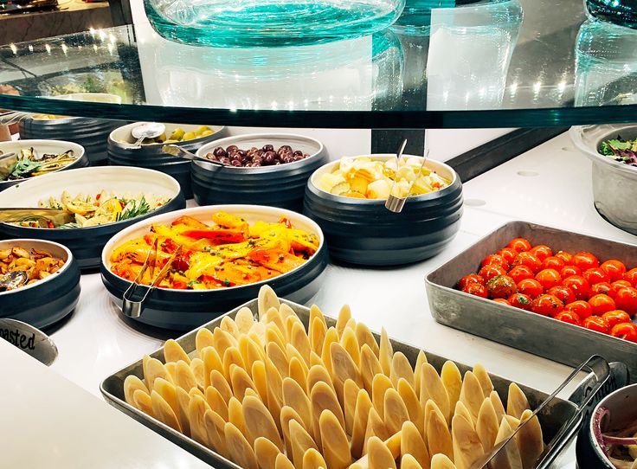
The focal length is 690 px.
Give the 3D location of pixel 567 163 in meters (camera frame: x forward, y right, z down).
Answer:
(1.96, 0.71, -0.20)

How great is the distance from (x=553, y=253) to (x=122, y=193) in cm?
99

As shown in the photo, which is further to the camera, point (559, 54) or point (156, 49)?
point (156, 49)

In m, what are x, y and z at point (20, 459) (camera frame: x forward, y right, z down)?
(0.71, -0.31, 0.23)

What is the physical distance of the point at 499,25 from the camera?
589mm

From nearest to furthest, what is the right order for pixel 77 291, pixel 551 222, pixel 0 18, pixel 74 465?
pixel 74 465, pixel 77 291, pixel 551 222, pixel 0 18

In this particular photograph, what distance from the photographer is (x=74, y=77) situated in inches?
19.3

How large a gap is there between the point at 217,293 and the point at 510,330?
47 centimetres

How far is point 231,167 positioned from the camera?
153cm

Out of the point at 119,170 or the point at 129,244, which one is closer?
the point at 129,244

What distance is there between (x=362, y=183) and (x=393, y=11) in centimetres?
88

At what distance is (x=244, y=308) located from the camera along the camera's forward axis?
108 cm

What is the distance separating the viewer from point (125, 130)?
72.1 inches

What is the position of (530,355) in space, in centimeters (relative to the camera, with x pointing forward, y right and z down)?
(106, 33, 19)

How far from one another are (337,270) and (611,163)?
0.58m

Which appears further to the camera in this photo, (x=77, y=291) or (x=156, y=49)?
(x=77, y=291)

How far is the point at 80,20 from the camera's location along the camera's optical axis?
324 cm

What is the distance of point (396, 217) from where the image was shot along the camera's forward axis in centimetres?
129

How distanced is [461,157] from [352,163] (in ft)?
1.64

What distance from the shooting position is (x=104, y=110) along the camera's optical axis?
410 millimetres

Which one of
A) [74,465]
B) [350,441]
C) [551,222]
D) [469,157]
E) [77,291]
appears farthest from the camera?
[469,157]

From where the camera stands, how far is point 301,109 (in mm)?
371

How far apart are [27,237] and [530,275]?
98 centimetres
